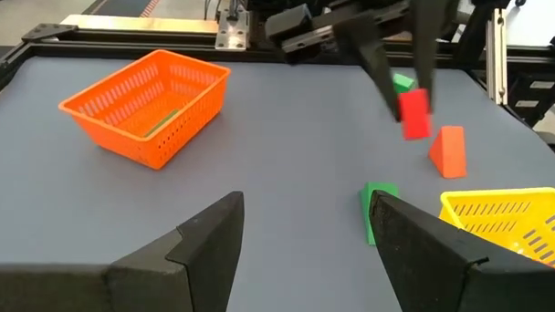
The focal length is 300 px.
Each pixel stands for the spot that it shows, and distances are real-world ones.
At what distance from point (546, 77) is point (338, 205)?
1.790 ft

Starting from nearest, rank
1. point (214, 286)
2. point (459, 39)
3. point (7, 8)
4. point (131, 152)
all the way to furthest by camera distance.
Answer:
point (214, 286)
point (131, 152)
point (459, 39)
point (7, 8)

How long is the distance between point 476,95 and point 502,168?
0.17 metres

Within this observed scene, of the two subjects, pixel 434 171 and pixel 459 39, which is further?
pixel 459 39

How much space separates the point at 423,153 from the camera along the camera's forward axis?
362mm

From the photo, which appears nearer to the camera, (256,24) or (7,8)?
(256,24)

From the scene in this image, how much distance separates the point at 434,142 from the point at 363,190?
0.387ft

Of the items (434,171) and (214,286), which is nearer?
(214,286)

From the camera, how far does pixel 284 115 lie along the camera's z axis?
0.40 m

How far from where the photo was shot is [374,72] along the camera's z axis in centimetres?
20.6

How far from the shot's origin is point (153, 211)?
27.9 cm

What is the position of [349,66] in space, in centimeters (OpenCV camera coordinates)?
(12.3, -15.4, 50.6)

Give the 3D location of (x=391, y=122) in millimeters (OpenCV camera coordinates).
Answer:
(155, -45, 402)

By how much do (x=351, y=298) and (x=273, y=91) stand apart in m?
0.30

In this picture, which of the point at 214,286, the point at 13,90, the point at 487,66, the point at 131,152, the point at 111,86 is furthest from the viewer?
the point at 487,66

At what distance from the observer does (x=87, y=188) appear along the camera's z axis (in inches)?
11.53

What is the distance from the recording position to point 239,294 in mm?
231

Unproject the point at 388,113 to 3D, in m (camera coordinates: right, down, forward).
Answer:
(0.157, -0.060, 0.418)

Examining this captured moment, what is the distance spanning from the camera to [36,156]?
318 mm

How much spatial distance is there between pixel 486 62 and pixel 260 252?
1.594 feet

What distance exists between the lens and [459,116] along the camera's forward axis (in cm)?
42.3

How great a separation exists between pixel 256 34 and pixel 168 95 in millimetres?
182

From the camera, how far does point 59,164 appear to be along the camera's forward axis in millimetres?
311
